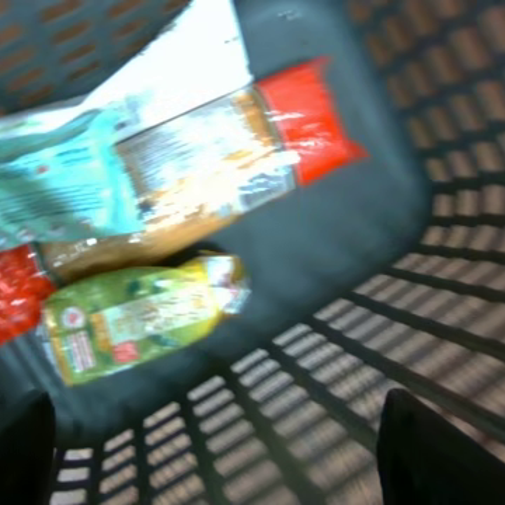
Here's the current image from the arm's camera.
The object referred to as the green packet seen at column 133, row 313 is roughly 141 millimeters long.
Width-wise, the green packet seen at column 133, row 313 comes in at 60 millimeters.
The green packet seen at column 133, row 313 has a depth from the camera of 293 millimeters.
